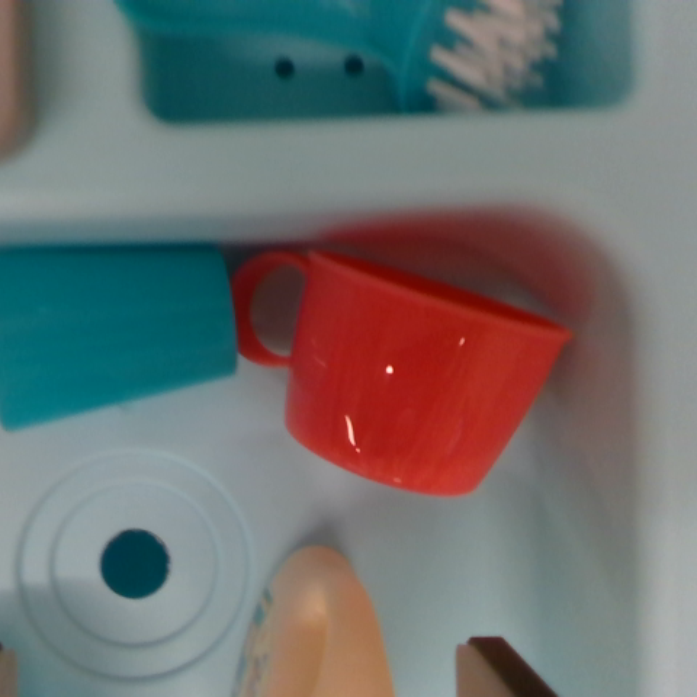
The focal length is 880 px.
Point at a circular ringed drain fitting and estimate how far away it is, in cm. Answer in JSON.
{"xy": [134, 564], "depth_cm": 23.0}
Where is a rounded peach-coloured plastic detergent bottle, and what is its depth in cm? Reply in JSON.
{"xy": [320, 632], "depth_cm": 18.0}
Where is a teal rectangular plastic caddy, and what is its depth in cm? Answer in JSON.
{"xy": [247, 80], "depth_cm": 20.0}
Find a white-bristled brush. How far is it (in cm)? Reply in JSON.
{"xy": [494, 44], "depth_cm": 17.4}
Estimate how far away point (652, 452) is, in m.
0.170
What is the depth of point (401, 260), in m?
0.209
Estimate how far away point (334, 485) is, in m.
0.229
